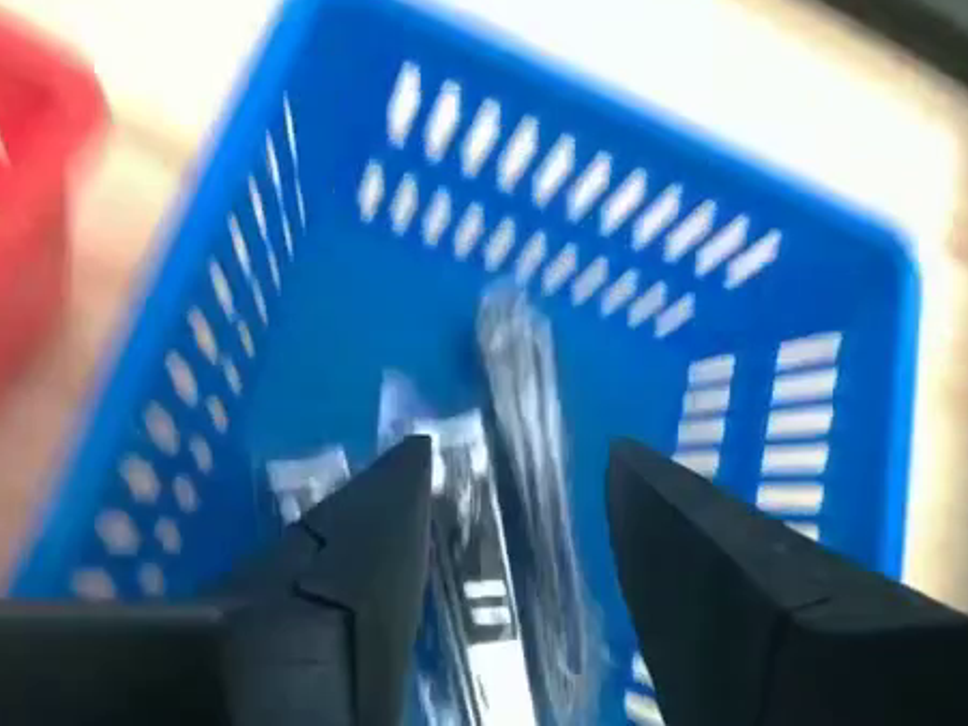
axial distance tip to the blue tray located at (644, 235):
3.5 centimetres
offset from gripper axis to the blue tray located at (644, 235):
right 2.3 centimetres, up 2.9 centimetres
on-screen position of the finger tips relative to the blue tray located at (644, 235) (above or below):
below
